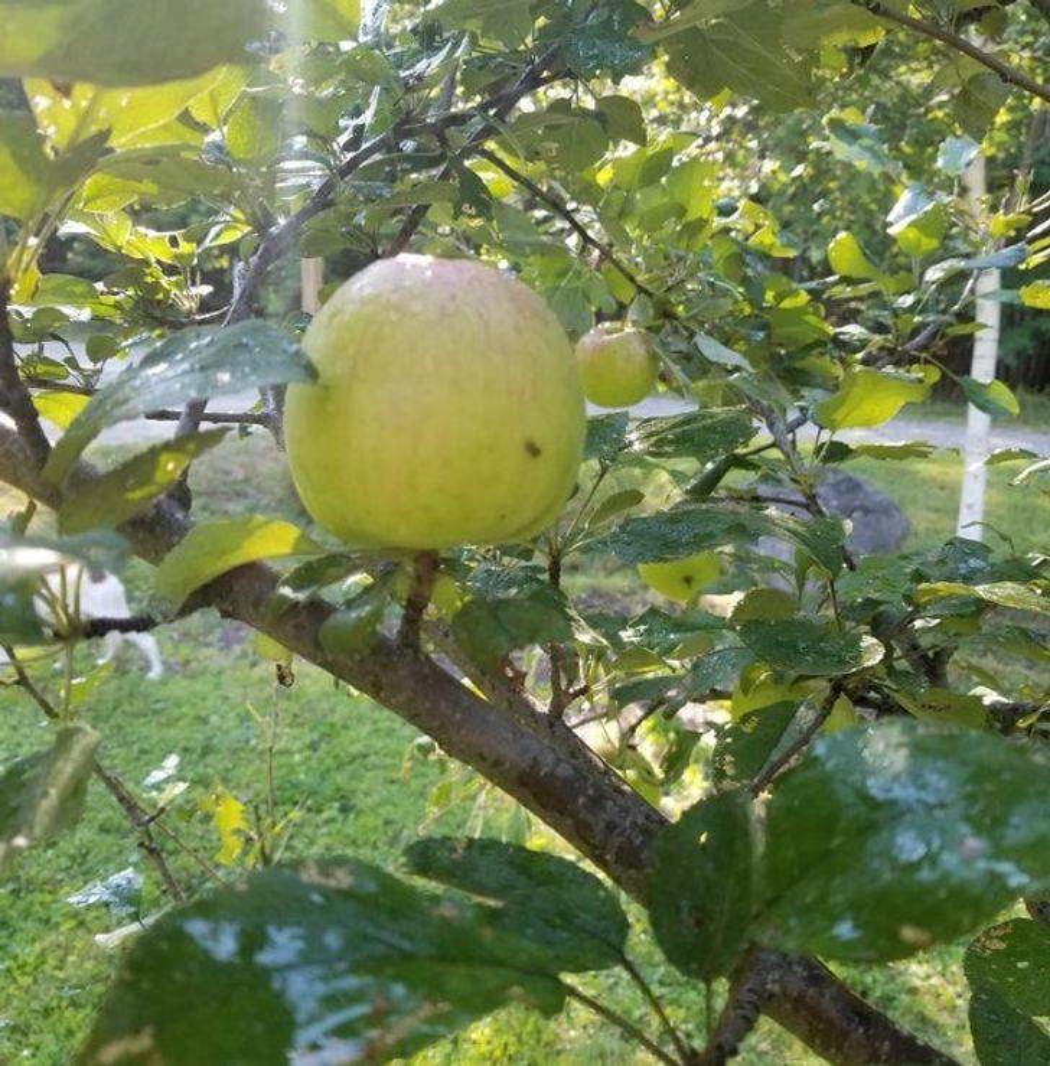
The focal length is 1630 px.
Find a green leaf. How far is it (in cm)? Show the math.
Position in the image: (186, 378)
Edges: (45, 468), (290, 338)
Span in pixels = sqrt((290 - 45)**2 + (468 - 338)**2) = 277 px
Real span ~ 6.5 cm
Depth = focal length * real span / span in pixels = 1630 * 6.5 / 277 = 38.2 cm
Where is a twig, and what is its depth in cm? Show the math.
Position in the image: (568, 218)
Edges: (478, 149), (656, 297)
Span in pixels = sqrt((656 - 478)**2 + (297 - 149)**2) = 231 px
Real span ~ 9.0 cm
Depth = focal length * real span / span in pixels = 1630 * 9.0 / 231 = 63.5 cm
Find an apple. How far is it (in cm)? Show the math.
Position in the image: (434, 408)
Edges: (322, 524), (541, 299)
Span in pixels = sqrt((541 - 322)**2 + (524 - 299)**2) = 314 px
Real span ~ 7.6 cm
Depth = focal length * real span / span in pixels = 1630 * 7.6 / 314 = 39.5 cm
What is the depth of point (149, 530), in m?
0.444
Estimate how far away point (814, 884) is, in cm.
36.5
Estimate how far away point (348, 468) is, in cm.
39.2
